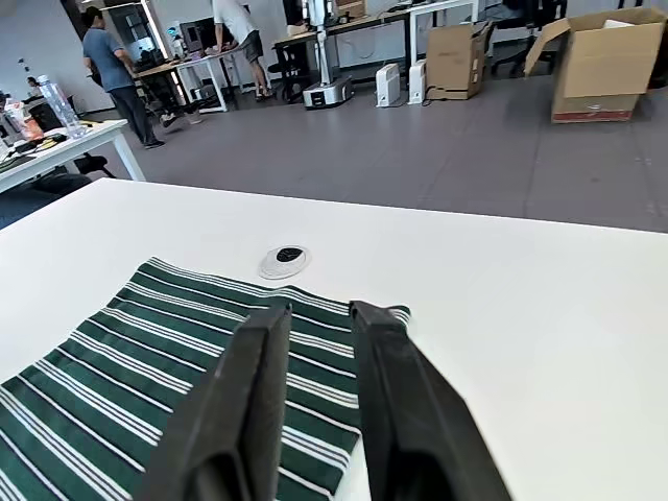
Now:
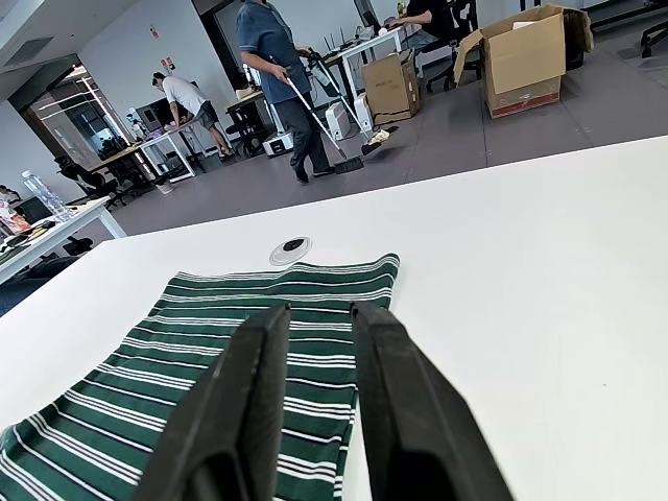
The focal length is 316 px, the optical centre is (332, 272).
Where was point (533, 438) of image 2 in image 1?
out of view
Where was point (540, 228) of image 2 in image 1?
[585, 343]
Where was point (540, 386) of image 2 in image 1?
out of view
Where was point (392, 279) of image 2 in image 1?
hidden
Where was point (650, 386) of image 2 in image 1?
out of view
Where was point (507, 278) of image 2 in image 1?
[527, 409]
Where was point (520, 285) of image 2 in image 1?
[540, 427]
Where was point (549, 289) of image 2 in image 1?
[576, 449]
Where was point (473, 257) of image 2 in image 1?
[492, 358]
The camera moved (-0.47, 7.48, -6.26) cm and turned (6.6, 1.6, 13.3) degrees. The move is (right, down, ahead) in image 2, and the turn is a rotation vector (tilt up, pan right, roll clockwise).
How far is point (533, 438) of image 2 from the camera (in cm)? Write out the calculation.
In image 1: out of view, so can't triangulate
Depth ≈ 16.9 cm
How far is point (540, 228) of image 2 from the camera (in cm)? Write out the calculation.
In image 1: (585, 343)
Lens distortion: small
Corrected for the turn = (585, 343) rotated by (-6.6, -1.6, -13.3) degrees = (590, 320)
Disparity in y = 320 - 228 = 92 px
Pixels from centre = 320 - 272 = 48 px
Depth = (focal length * move down - pixels from centre * move ahead) / disparity = (316 * 7.48 - 48 * (-6.26)) / 92 = (2363.68 - (-300.48)) / 92 = 2664.16 / 92 = 29.0 cm
